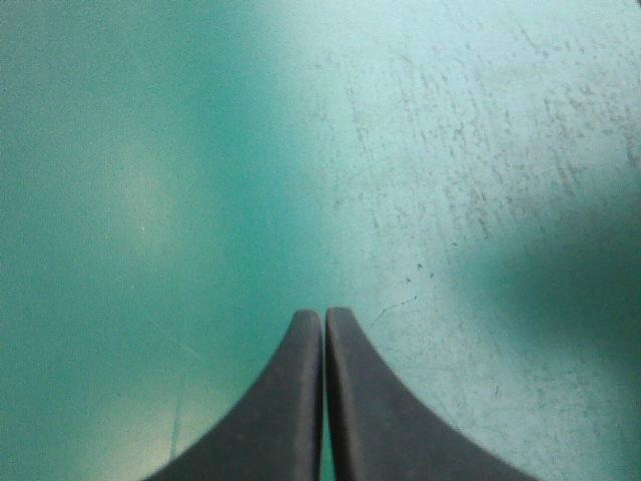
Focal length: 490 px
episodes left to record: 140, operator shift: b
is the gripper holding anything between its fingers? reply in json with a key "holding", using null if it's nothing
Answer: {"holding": null}
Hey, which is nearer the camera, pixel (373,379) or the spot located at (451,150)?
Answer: pixel (373,379)
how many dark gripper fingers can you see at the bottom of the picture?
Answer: two
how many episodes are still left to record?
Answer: 140 episodes
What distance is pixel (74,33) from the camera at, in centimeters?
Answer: 47.1
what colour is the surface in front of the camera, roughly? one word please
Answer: green
